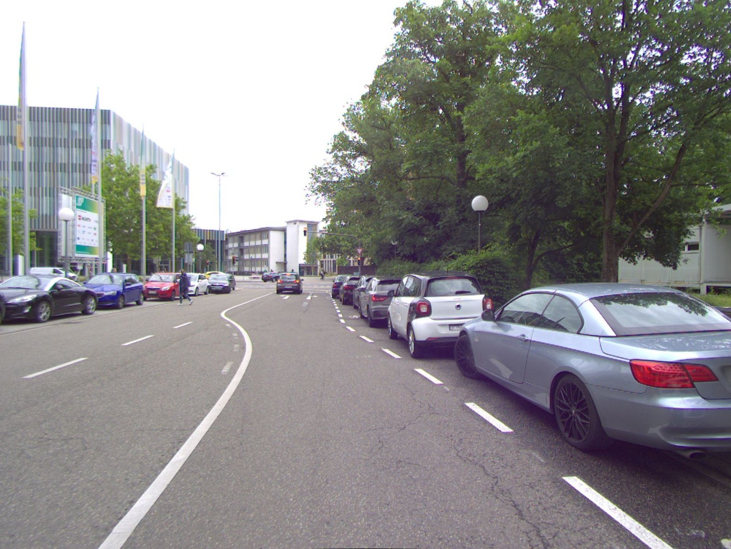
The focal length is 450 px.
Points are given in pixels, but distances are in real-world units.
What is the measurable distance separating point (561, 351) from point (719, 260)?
2662 cm

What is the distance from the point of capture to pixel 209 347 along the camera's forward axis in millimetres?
9029

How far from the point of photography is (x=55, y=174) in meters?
77.2

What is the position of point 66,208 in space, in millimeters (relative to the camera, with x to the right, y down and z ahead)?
(-15245, -3205, 23062)

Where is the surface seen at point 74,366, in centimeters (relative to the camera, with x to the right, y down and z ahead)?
(-462, 140, 718)

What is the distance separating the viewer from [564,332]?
4225mm

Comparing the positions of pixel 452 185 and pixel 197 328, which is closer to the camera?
pixel 197 328

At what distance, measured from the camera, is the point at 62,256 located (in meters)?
18.9

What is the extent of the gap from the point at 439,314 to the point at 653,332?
14.5 ft

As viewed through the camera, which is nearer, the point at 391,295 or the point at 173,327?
the point at 391,295

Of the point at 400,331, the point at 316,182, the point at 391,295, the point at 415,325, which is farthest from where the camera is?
the point at 316,182

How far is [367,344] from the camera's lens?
9.45 meters

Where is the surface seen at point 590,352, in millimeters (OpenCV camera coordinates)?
(1920, 643, 3820)

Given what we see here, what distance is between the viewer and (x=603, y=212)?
539 inches

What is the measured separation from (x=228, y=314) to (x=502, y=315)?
38.0 feet

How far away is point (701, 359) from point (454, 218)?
18947 millimetres

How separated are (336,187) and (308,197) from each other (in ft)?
8.50

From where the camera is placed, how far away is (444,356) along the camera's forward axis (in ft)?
26.5

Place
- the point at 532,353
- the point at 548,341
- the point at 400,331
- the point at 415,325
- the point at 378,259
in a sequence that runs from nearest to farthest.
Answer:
the point at 548,341 → the point at 532,353 → the point at 415,325 → the point at 400,331 → the point at 378,259

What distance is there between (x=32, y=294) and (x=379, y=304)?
1017 cm

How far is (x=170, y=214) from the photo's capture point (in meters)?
42.7

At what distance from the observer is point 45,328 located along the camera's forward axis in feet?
40.9

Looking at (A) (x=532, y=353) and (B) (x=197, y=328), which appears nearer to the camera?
(A) (x=532, y=353)
